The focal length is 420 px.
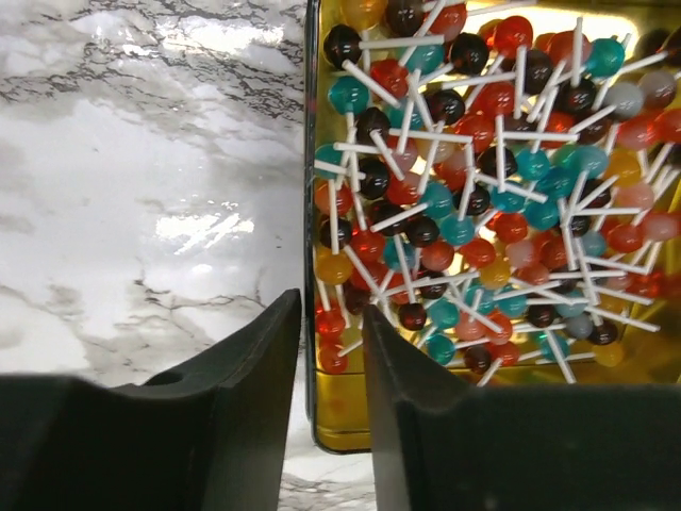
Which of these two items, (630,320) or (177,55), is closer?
(177,55)

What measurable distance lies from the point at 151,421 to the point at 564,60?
169 millimetres

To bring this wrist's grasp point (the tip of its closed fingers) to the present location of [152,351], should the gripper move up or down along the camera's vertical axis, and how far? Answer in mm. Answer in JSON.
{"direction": "down", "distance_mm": 26}

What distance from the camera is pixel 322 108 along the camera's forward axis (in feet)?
0.518

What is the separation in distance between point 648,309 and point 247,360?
0.204 m

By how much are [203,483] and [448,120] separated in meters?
0.138

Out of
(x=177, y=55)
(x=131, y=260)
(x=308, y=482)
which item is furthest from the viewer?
(x=308, y=482)

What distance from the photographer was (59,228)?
0.174m

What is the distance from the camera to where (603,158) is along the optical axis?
0.166m

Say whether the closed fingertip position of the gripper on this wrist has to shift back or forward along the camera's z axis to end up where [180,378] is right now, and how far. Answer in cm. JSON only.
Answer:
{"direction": "back", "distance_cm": 6.8}

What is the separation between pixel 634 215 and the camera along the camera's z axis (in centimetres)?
18.4

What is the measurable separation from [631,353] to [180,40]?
252 mm

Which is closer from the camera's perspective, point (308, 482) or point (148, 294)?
point (148, 294)

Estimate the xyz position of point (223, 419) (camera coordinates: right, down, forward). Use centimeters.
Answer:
(-2.2, 2.9, 7.6)

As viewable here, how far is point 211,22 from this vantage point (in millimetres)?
148

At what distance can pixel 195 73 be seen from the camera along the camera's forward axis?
0.155 m

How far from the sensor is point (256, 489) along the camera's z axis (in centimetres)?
10.2

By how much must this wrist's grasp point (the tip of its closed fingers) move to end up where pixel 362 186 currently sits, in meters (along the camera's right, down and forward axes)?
(0.014, -0.047, 0.012)

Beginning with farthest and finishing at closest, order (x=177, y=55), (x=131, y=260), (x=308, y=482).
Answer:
(x=308, y=482), (x=131, y=260), (x=177, y=55)

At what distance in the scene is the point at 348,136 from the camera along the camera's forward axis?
0.503 ft

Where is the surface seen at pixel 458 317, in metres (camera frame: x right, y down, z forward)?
(0.054, 0.027, 0.194)

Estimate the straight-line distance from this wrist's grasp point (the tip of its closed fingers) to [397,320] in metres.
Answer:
0.057

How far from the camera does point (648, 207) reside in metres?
0.180

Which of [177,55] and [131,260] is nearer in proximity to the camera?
[177,55]

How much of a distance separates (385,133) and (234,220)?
0.075m

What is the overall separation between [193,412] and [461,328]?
0.158m

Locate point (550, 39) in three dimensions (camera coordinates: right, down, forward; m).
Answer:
(0.076, -0.080, 0.150)
